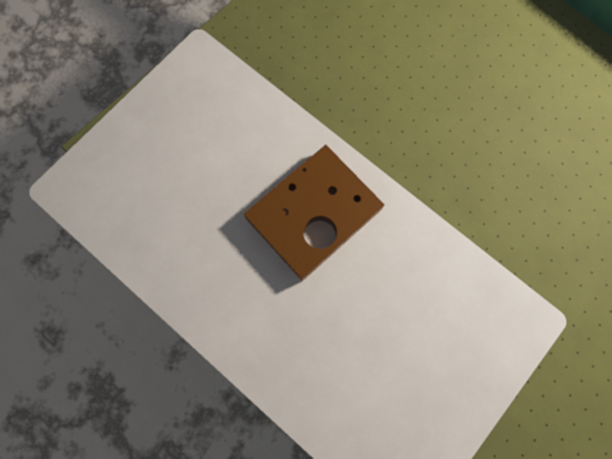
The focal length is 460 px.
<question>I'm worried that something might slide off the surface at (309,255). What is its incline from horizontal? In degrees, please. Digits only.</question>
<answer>0</answer>
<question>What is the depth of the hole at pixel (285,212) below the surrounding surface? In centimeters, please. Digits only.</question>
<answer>0.3</answer>
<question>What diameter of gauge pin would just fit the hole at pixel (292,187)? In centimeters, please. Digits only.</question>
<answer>1.1</answer>
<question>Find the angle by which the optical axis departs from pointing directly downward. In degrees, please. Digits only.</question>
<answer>13</answer>
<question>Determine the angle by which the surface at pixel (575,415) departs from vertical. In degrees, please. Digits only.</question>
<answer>90</answer>
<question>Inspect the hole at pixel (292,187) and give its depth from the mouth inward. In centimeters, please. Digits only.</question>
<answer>1.5</answer>
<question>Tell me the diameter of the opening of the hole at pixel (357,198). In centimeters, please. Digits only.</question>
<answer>1.0</answer>
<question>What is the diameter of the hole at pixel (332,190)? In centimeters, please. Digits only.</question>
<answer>1.2</answer>
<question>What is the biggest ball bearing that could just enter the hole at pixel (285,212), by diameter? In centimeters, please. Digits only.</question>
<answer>1.0</answer>
